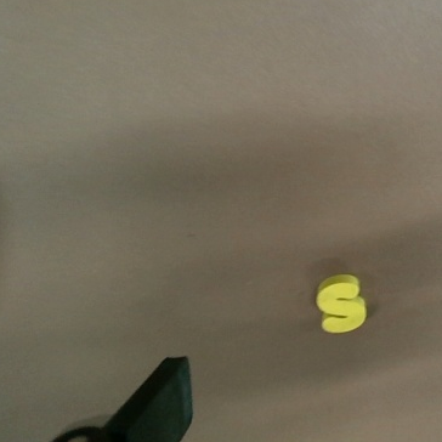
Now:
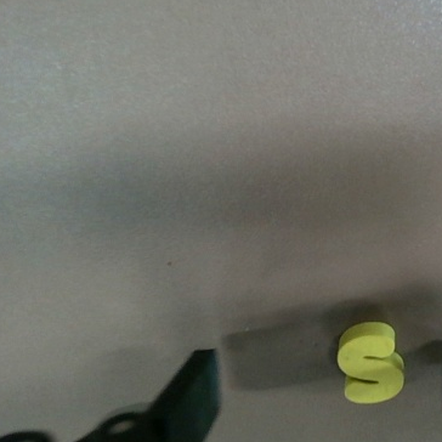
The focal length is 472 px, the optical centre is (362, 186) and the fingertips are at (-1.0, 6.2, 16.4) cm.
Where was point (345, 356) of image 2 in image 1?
[322, 298]
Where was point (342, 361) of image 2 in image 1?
[320, 302]
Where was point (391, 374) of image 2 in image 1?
[357, 310]
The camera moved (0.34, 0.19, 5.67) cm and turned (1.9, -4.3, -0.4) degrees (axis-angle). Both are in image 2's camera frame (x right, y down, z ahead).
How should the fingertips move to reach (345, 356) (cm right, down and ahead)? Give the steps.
Same point in image 1: (322, 298)
Lens distortion: small
With the camera's turn undone = (322, 298) rotated by (-1.9, 4.3, 0.4) degrees = (356, 314)
Parallax in y = 314 − 356 = -42 px
Pixels from centre = 314 − 186 = 128 px
Depth = (focal length × move down − pixels from centre × move ahead) / parallax = (472 × 0.19 − 128 × 5.67) / (-42) = (89.68 − 725.76) / (-42) = -636.08 / (-42) = 15.1 cm
Right of the camera = (x − centre x) × depth / focal length = (345 − 362) × 15.1 / 472 = -0.5 cm
Down from the camera = (y − centre y) × depth / focal length = (356 − 186) × 15.1 / 472 = 5.4 cm
Offset = (right, down, depth) − fingertips = (-0.5, 5.4, 15.1) − (-1.0, 6.2, 16.4) = (0.5, -0.8, -1.3) cm
Between the fingers? yes
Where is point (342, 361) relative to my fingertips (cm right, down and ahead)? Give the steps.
Same point in image 1: (320, 302)
Lens distortion: small
With the camera's turn undone = (320, 302) rotated by (-1.9, 4.3, 0.4) degrees = (354, 318)
Parallax in y = 318 − 361 = -43 px
Pixels from centre = 318 − 186 = 132 px
Depth = (focal length × move down − pixels from centre × move ahead) / parallax = (472 × 0.19 − 132 × 5.67) / (-43) = (89.68 − 748.44) / (-43) = -658.76 / (-43) = 15.3 cm
Right of the camera = (x − centre x) × depth / focal length = (342 − 362) × 15.3 / 472 = -0.6 cm
Down from the camera = (y − centre y) × depth / focal length = (361 − 186) × 15.3 / 472 = 5.7 cm
Offset = (right, down, depth) − fingertips = (-0.6, 5.7, 15.3) − (-1.0, 6.2, 16.4) = (0.4, -0.5, -1.1) cm
Between the fingers? yes
